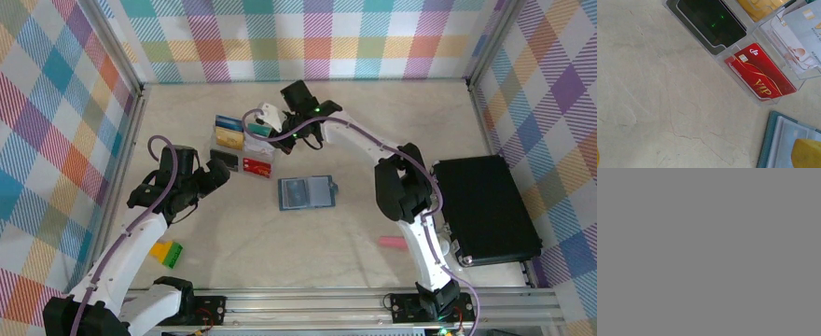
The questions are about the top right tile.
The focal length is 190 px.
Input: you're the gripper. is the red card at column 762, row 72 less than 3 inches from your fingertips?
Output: No
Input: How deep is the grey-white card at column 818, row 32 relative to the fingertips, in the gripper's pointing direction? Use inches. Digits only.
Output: 5.9
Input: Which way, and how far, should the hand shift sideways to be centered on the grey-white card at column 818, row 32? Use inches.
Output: right: 5.6
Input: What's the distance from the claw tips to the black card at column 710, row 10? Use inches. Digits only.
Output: 6.8
